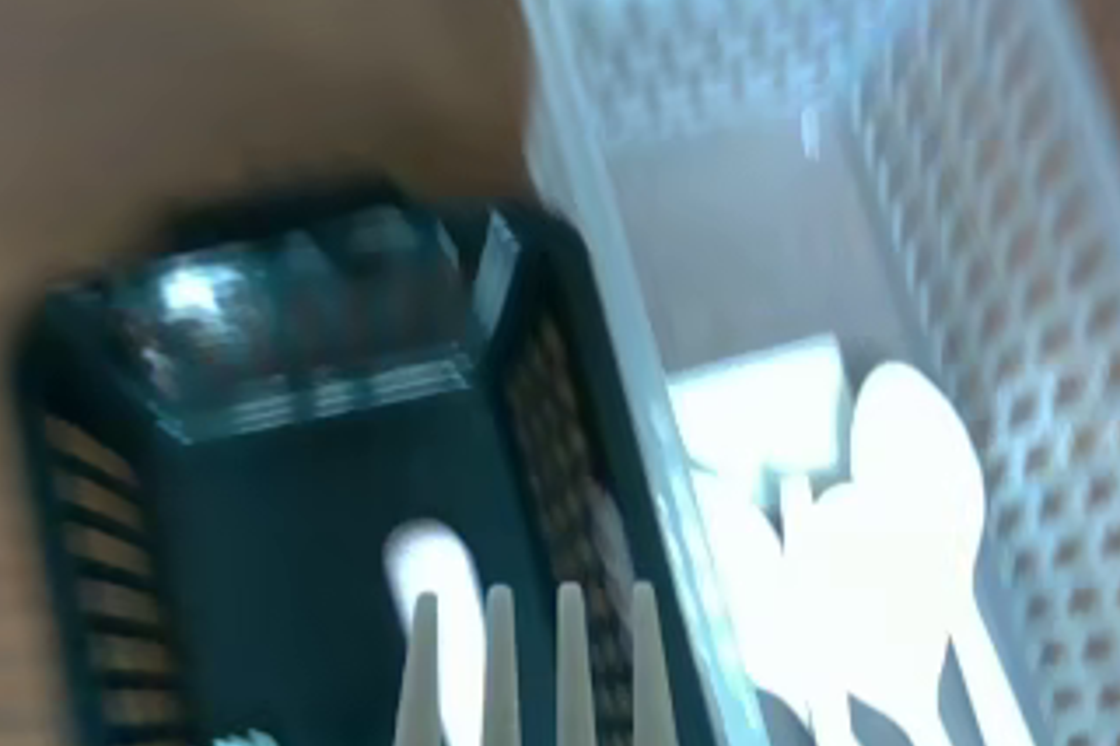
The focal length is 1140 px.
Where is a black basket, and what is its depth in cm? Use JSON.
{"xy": [320, 383], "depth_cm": 31.4}
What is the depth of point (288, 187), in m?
0.34
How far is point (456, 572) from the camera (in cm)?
31.9
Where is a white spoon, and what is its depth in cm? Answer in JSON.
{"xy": [918, 471], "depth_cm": 32.9}
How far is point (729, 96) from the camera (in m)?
0.35
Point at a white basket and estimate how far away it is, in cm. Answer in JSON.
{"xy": [831, 155], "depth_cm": 34.9}
